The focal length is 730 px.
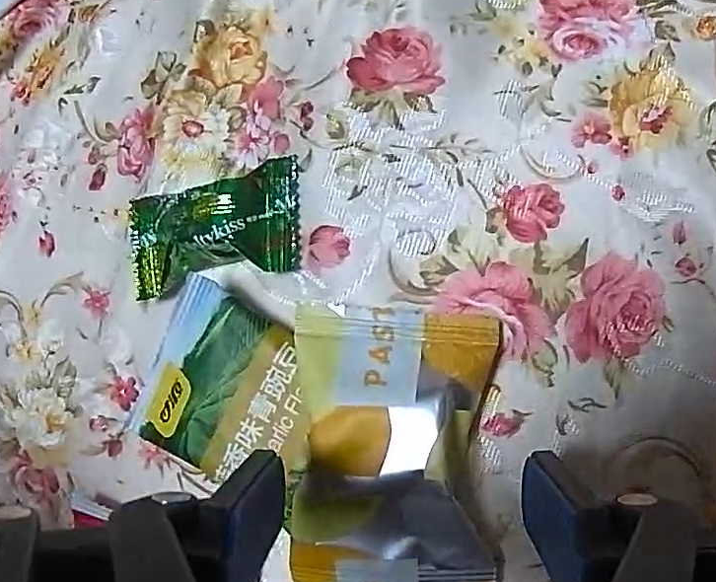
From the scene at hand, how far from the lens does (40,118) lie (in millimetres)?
258

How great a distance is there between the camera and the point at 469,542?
6.79 inches

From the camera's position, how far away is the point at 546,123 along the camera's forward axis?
0.619 ft

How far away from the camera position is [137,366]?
0.230m

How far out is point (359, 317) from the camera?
19.1 centimetres

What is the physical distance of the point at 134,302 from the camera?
232 millimetres

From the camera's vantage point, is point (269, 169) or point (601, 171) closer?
point (601, 171)

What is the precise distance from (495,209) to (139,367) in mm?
122

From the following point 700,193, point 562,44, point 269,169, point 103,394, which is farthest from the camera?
point 103,394

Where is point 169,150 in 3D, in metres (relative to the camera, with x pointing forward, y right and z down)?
(0.232, -0.062, -0.045)

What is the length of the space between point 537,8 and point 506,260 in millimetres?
73

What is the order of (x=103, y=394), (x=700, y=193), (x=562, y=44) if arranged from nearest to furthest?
(x=700, y=193) → (x=562, y=44) → (x=103, y=394)

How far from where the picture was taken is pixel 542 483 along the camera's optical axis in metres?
0.118

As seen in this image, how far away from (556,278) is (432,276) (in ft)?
0.109

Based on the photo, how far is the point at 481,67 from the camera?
0.644ft

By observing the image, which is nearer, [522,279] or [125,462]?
[522,279]

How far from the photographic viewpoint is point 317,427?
17.9cm

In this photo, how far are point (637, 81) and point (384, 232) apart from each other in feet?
0.264

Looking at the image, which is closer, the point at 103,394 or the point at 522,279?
the point at 522,279

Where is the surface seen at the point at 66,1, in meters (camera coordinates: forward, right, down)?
(0.262, -0.118, -0.115)

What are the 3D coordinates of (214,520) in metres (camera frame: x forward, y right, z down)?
(0.101, -0.021, 0.033)

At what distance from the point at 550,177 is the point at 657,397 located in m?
0.063
